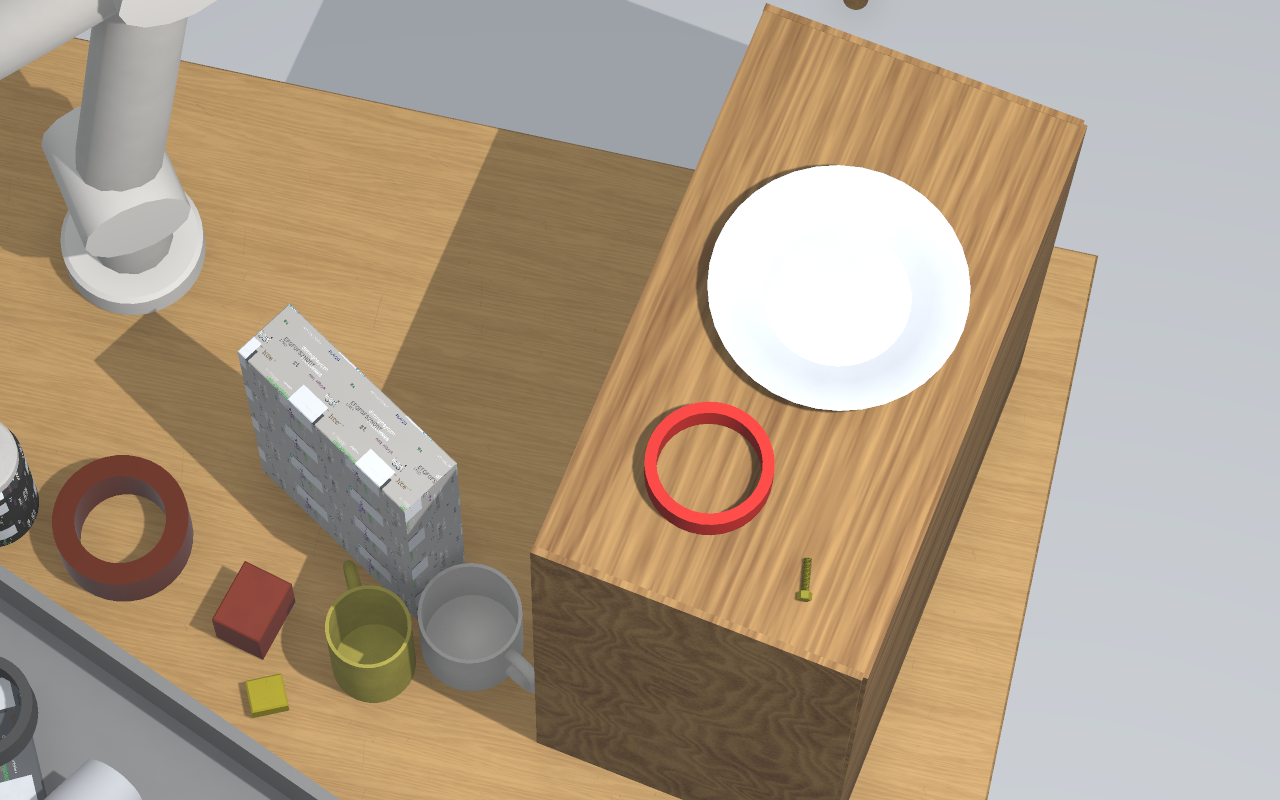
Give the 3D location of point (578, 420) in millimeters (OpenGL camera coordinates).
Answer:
(-52, -17, -3656)

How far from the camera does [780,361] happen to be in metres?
3.11

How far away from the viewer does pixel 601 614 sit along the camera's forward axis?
3.15 m

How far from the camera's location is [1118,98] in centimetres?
466.9

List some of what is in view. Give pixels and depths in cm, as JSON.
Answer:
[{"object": "mug", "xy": [370, 641], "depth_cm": 358.4}, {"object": "block", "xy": [267, 695], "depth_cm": 355.2}]

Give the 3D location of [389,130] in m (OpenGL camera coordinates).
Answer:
(-0.218, 0.234, -3.744)

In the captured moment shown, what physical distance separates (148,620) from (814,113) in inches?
30.72

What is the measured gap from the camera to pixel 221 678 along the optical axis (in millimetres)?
3576

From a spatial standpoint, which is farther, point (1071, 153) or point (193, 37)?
point (193, 37)

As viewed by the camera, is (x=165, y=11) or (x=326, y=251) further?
(x=326, y=251)

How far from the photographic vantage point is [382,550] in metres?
3.49

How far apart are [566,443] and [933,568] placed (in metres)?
0.36

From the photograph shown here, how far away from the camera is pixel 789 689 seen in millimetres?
3134

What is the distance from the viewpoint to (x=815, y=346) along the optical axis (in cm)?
312.4

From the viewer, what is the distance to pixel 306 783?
3469mm

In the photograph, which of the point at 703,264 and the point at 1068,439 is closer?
the point at 703,264

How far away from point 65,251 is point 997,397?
0.82m

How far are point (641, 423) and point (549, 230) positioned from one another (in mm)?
634
